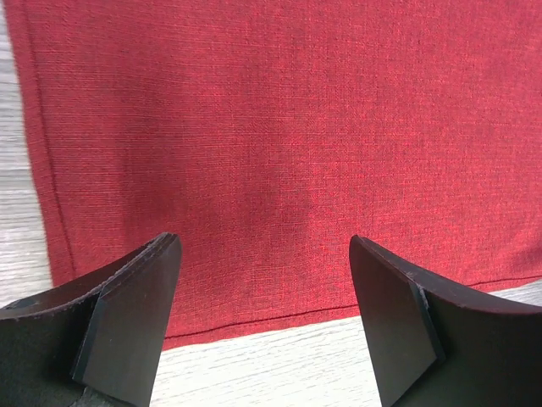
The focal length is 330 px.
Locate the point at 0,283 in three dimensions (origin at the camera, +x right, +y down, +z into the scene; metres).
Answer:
(-0.123, 0.035, 0.149)

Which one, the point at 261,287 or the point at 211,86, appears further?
the point at 261,287

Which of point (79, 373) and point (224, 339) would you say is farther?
point (224, 339)

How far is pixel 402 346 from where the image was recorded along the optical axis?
0.305 feet

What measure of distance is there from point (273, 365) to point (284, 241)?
80mm

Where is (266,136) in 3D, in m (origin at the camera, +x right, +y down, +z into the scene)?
(-0.003, -0.037, 0.181)

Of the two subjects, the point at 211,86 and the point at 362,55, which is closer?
the point at 211,86

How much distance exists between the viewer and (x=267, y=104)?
17.8cm

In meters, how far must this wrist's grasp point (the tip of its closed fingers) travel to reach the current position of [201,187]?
0.05

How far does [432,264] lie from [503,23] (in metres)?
0.17

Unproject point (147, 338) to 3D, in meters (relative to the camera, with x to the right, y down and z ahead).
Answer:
(-0.042, 0.045, 0.111)

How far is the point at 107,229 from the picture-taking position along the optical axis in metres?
0.16

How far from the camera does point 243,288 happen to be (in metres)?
0.19

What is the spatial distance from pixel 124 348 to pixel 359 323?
171mm

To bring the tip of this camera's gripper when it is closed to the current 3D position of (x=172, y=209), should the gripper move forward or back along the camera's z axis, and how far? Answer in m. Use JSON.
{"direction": "forward", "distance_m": 0.021}

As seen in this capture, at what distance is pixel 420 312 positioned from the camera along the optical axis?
0.08 metres

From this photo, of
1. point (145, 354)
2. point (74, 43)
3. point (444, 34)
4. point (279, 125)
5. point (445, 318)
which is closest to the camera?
point (445, 318)

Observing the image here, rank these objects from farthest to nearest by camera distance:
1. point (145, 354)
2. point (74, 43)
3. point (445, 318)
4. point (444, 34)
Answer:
1. point (444, 34)
2. point (74, 43)
3. point (145, 354)
4. point (445, 318)

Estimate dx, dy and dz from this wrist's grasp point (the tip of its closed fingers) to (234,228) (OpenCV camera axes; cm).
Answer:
(-1.7, -0.6, 3.4)

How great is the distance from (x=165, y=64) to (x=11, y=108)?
6.8cm

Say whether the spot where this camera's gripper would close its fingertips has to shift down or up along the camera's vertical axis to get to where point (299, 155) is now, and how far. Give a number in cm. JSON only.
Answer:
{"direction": "up", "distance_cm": 4.6}

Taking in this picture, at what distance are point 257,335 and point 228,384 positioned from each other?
1.33 inches

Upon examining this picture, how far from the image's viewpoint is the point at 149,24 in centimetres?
15.3

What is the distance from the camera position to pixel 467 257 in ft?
0.82

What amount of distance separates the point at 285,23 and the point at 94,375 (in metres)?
0.17

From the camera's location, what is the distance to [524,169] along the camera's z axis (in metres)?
0.26

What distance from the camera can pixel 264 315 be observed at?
19.8 cm
